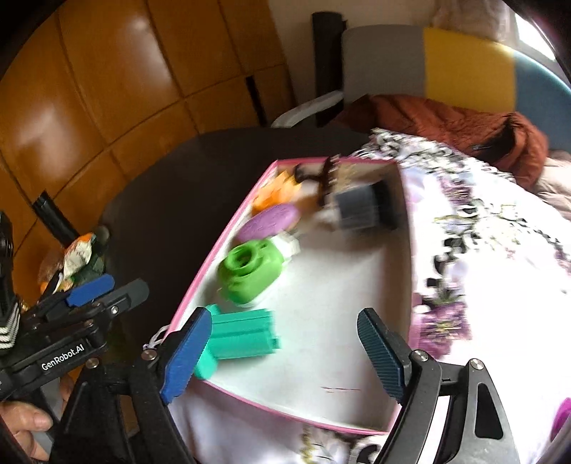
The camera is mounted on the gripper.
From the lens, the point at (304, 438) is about 11.0 cm away.
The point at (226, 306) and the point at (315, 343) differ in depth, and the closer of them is the point at (315, 343).
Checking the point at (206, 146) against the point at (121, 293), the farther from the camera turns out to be the point at (206, 146).
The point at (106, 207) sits 55.6 cm from the camera.
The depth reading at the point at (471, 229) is 18.1 cm.
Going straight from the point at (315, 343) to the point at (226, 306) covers 8.9 cm.
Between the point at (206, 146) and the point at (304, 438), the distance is 66.4 cm.
